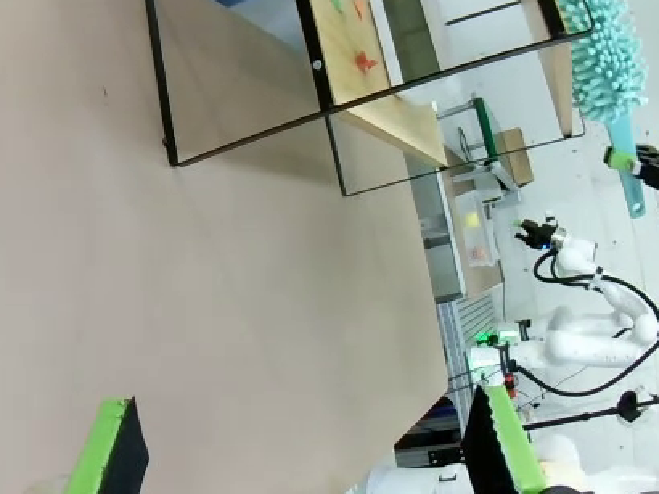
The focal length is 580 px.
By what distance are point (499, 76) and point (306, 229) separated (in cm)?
272.7

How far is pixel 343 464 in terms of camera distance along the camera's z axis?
0.679m

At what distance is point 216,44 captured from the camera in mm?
611

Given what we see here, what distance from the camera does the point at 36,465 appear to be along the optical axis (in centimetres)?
30.3

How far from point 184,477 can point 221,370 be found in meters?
0.107

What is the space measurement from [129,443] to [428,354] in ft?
3.376

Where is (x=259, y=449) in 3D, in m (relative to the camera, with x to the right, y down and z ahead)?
(-0.063, 0.192, 0.527)

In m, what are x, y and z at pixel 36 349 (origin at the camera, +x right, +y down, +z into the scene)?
(-0.181, 0.065, 0.325)

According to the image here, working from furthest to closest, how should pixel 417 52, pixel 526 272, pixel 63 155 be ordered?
pixel 526 272, pixel 417 52, pixel 63 155

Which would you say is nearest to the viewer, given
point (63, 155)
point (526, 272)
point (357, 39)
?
point (63, 155)

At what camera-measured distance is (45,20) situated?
38.3 centimetres

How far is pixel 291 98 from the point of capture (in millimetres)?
766

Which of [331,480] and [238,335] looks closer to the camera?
[238,335]

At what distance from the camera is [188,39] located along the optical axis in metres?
0.565

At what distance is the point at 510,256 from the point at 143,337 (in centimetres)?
329.2

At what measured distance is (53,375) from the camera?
0.334m

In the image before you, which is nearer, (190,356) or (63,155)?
(63,155)

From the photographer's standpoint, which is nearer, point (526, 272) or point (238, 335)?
point (238, 335)

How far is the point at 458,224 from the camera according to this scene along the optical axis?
2108 mm

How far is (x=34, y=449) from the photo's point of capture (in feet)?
1.001

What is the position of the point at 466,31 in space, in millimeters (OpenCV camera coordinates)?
(712, -1079, 2760)

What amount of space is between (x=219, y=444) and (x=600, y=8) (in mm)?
582

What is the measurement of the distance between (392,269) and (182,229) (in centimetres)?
57.1
